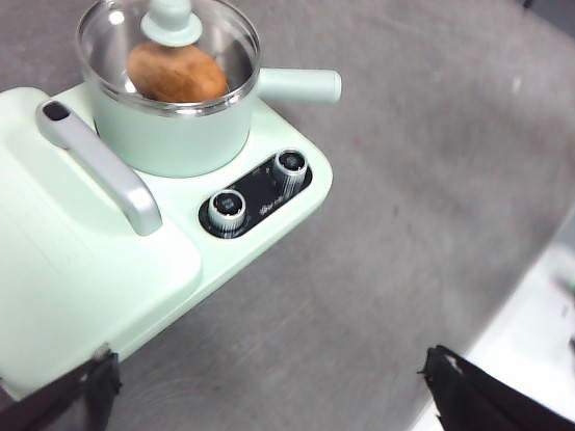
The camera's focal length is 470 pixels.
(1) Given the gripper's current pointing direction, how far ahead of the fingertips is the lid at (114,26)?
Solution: 352 millimetres.
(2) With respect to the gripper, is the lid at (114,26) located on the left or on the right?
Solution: Left.
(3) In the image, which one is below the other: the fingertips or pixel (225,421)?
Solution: Pixel (225,421).
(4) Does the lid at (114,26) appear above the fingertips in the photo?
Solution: Yes.
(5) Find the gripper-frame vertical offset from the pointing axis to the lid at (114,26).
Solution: Up: 109 millimetres.
